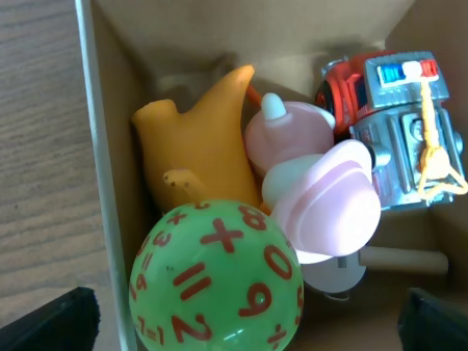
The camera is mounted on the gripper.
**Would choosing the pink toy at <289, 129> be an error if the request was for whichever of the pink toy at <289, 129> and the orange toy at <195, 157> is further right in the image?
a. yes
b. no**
b

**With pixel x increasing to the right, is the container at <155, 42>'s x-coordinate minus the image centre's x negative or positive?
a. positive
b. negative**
b

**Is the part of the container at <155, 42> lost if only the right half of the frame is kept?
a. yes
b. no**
a

